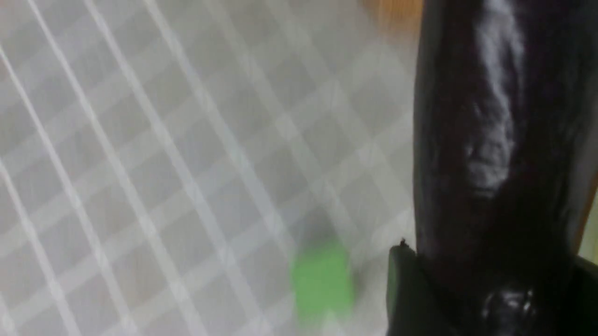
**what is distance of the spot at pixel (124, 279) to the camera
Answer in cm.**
Estimated at 32.3 cm.

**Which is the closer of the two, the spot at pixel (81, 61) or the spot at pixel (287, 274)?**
Pretty sure it's the spot at pixel (287, 274).

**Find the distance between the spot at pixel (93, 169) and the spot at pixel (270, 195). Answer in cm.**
About 14.6 cm apart.

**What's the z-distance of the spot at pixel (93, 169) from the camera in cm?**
The camera is 34.4 cm from the spot at pixel (93, 169).

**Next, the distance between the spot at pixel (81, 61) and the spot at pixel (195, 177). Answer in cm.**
About 14.6 cm, straight-line.

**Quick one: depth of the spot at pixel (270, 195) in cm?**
It's 33.0 cm away.

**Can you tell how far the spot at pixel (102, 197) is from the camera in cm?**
Roughly 33.9 cm.

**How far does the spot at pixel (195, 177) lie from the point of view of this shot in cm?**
Close to 33.7 cm.

